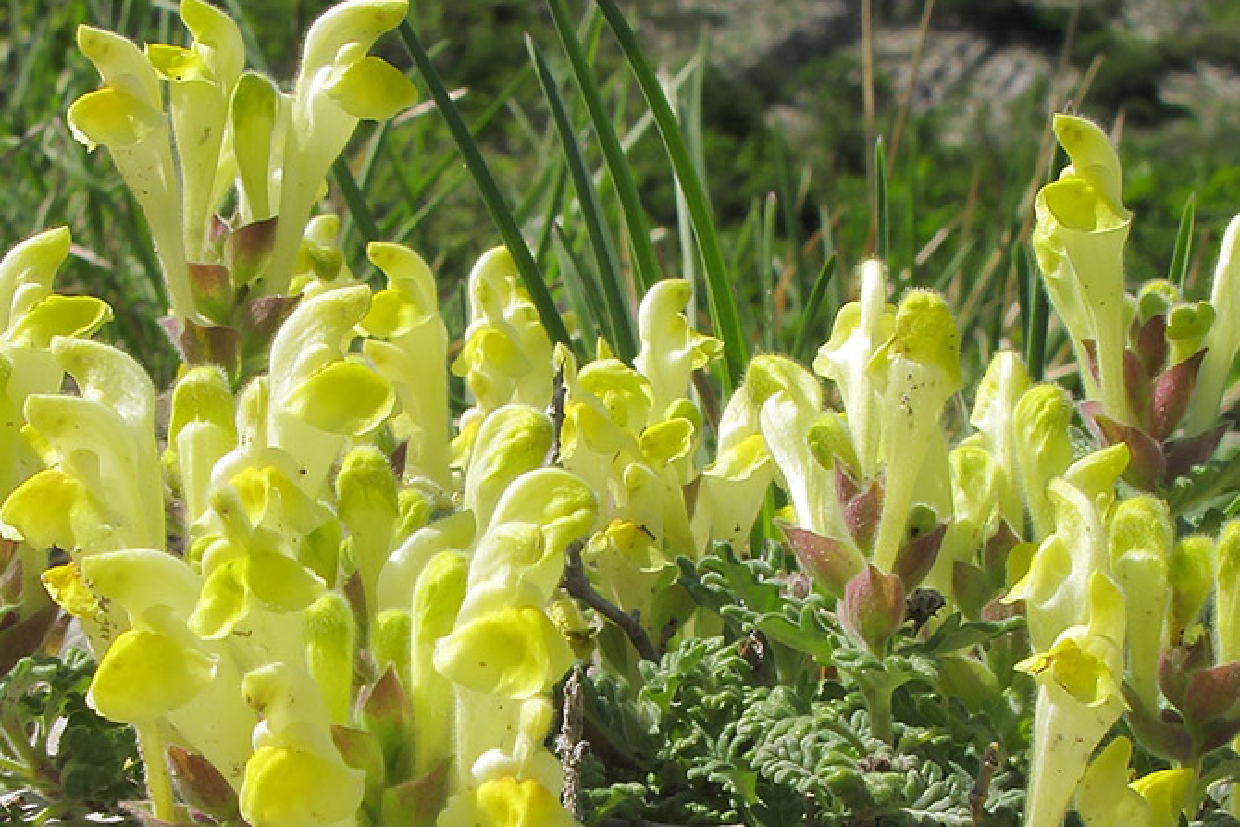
grip width for the tubular yellow flower at (1087, 258): 9 mm
the tubular yellow flower at (1087, 258) length estimate: 31 mm
farther item, the tubular yellow flower at (1087, 258) vs the green grass blade at (600, 132): the green grass blade
